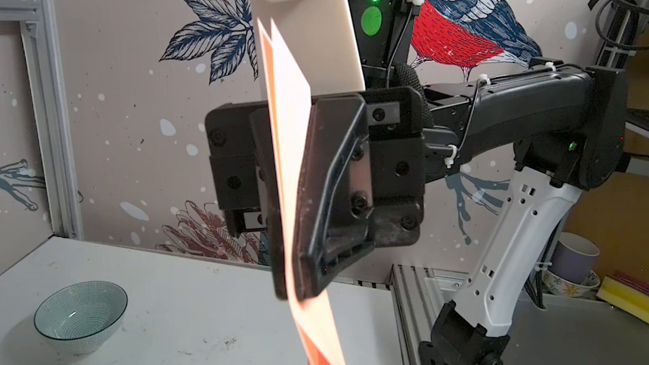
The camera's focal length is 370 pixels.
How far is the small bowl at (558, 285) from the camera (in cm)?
80.1
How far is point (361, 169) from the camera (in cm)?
14.5
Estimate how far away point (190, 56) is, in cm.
69.4
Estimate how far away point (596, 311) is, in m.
0.781
